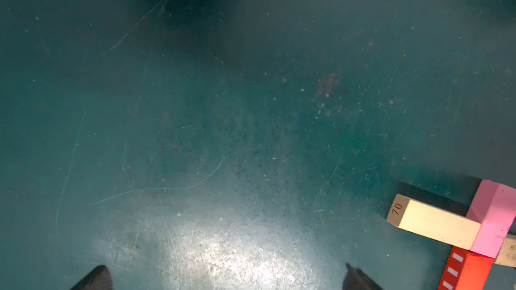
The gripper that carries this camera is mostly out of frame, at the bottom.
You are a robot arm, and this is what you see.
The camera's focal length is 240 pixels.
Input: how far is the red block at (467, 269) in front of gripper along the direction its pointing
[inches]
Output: Roughly 3.1 in
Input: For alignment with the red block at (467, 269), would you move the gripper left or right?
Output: Right
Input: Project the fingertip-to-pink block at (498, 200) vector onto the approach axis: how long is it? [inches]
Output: Roughly 3.8 in
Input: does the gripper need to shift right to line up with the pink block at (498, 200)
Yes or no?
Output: Yes
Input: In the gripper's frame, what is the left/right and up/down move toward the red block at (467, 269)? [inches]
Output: Right by 8.2 in, then down by 3.6 in
